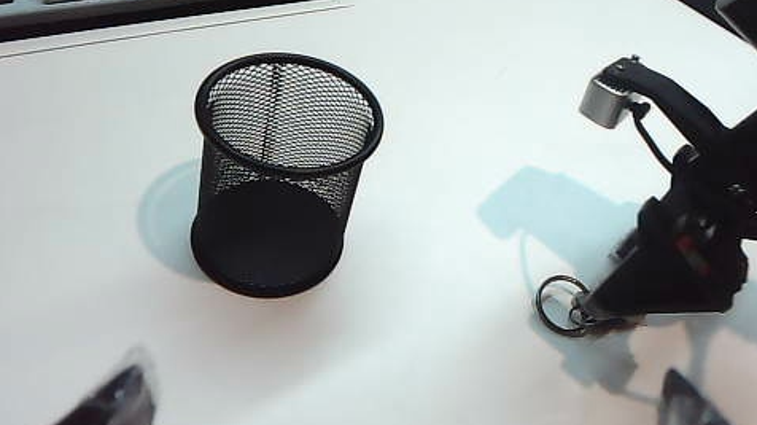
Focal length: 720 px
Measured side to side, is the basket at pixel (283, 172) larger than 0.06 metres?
yes
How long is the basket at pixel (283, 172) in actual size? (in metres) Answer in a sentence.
Physically, the basket at pixel (283, 172) is about 0.129 metres in length.
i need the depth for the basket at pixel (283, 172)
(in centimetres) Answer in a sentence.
The depth of the basket at pixel (283, 172) is 32.6 centimetres.
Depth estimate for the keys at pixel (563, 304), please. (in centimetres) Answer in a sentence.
Looking through the camera, the keys at pixel (563, 304) is about 43.4 centimetres away.
